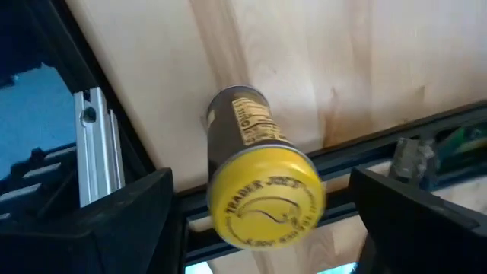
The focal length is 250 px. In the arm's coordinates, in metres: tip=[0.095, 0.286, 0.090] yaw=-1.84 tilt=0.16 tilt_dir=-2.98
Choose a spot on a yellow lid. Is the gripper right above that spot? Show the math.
Yellow lid: pixel (262, 193)
Going straight down, the gripper lands at: (264, 179)
Error right in the picture: about -0.004 m
Error up in the picture: about 0.005 m (measured parallel to the ground, though from here the point appears below the landing spot)
Picture right, in the arm's axes = (cos(yaw), sin(yaw)) = (cos(-1.84), sin(-1.84)) = (-0.266, -0.964)
Picture up, in the arm's axes = (-sin(yaw), cos(yaw)) = (0.964, -0.266)
Move = error right * picture right + error up * picture up = -0.004 * (-0.266, -0.964) + 0.005 * (0.964, -0.266) = (0.006, 0.003) m
Target = tip + move = (0.095, 0.286) + (0.006, 0.003) = (0.101, 0.289) m
Distance to move = sqrt(0.006^2 + 0.003^2) = 0.007 m
Lined up (within 0.02 m)? 0.007 < 0.02, so yes
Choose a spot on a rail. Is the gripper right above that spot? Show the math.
Rail: pixel (100, 144)
Going straight down, the gripper lands at: (264, 179)
Error right in the picture: about -0.098 m
Error up in the picture: about -0.013 m (measured parallel to the ground, though from here the point appears above the landing spot)
Picture right, in the arm's axes = (cos(yaw), sin(yaw)) = (cos(-1.84), sin(-1.84)) = (-0.266, -0.964)
Picture up, in the arm's axes = (-sin(yaw), cos(yaw)) = (0.964, -0.266)
Move = error right * picture right + error up * picture up = -0.098 * (-0.266, -0.964) + (-0.013) * (0.964, -0.266) = (0.014, 0.098) m
Target = tip + move = (0.095, 0.286) + (0.014, 0.098) = (0.109, 0.384) m
Distance to move = sqrt(0.014^2 + 0.098^2) = 0.099 m
Lined up (within 0.02 m)? 0.099 >= 0.02, so no
